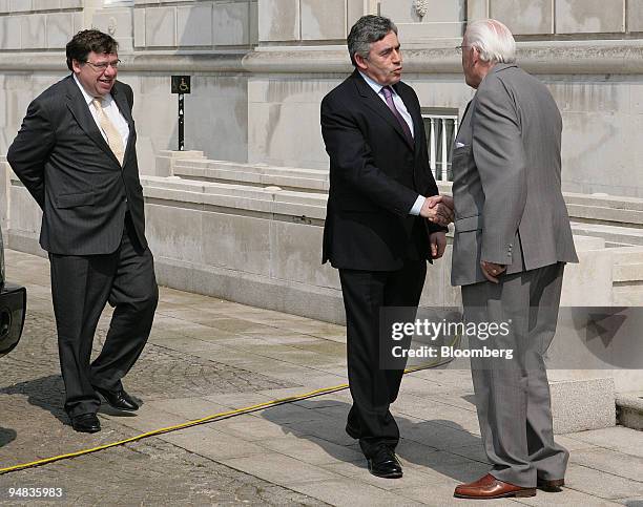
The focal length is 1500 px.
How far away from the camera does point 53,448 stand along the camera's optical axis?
24.0 ft

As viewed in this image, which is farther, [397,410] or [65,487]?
[397,410]

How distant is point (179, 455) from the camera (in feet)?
23.3

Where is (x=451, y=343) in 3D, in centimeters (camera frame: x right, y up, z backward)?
(84, -58, -970)

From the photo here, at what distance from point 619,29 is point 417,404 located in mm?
6980

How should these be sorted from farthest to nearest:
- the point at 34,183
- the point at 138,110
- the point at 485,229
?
the point at 138,110, the point at 34,183, the point at 485,229

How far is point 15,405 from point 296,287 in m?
3.64

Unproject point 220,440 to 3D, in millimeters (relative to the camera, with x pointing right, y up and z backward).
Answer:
(-500, -922, -7387)

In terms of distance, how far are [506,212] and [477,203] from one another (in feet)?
0.67

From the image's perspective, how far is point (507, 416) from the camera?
6.17 m

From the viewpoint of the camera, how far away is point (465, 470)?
674cm

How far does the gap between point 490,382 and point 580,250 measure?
5.12ft

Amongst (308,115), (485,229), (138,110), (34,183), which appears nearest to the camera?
(485,229)

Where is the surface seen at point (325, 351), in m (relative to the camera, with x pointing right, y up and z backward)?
(0.02, -0.66, -10.11)

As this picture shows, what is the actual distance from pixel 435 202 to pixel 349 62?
36.3 feet

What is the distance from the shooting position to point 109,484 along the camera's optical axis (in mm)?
6586

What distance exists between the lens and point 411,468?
6.80 meters

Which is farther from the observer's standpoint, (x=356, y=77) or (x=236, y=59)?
(x=236, y=59)

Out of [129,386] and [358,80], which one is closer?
[358,80]

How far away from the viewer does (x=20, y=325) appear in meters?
7.40

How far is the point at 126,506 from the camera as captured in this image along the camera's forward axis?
6.21m

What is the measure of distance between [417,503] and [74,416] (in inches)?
87.7

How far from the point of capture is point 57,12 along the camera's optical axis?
88.1ft
